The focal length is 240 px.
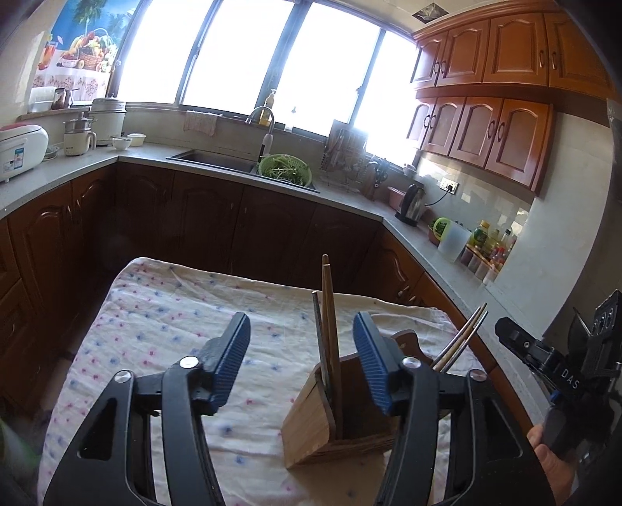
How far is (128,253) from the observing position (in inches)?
44.84

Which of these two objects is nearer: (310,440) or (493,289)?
(310,440)

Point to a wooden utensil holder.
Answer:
(350, 420)

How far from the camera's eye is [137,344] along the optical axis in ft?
0.88

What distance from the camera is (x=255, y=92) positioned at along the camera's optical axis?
1.44 metres

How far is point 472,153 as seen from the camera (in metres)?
0.89

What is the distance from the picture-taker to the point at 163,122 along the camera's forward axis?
128.6 cm

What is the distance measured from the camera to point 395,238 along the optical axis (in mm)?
1054

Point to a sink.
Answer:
(214, 160)

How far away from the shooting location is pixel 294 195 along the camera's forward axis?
1107 mm

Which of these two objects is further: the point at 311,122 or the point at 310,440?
the point at 311,122

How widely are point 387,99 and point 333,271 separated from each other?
1.44m

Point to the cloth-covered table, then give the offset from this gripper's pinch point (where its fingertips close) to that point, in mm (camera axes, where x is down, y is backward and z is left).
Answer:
(163, 319), offset (66, -195, 212)

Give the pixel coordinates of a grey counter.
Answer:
(350,199)

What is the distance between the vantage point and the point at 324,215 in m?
1.17

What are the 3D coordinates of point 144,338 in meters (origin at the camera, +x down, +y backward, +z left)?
(0.120, -0.282, 0.225)

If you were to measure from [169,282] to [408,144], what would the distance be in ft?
5.68

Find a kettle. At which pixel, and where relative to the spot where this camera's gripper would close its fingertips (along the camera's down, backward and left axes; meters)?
(412,202), offset (-0.331, -1.094, -0.640)

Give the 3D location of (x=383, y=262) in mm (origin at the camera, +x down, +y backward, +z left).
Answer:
(35, -1109, -408)

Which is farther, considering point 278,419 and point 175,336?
point 175,336

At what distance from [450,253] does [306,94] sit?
143.1cm

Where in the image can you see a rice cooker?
[20,152]

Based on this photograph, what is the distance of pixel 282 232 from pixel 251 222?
164 millimetres
